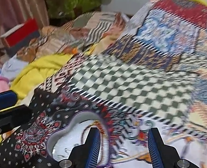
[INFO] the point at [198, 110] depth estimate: 250 millimetres
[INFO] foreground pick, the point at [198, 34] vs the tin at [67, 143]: the tin at [67, 143]
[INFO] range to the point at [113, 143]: 253 millimetres
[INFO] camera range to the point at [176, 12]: 577 millimetres
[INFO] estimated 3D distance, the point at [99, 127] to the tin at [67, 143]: 56 millimetres
